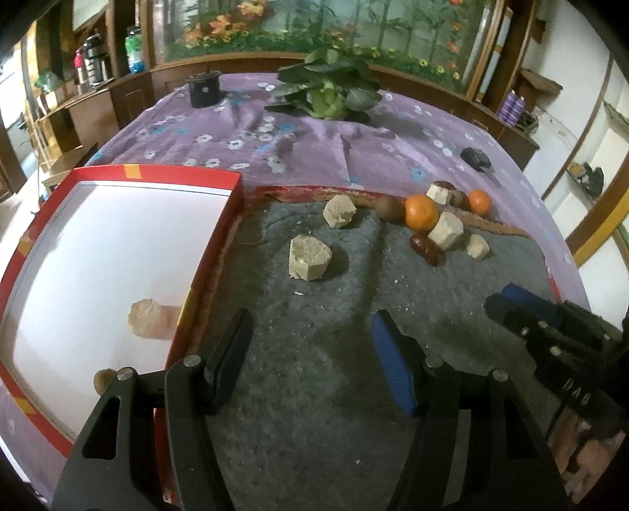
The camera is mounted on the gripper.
Which side of the image has the black pot at pixel (204,85) in it, right or left? -> left
Would a gripper nudging the red-rimmed white tray at pixel (121,235) straight to the image's vertical midline push it left or right? -> right
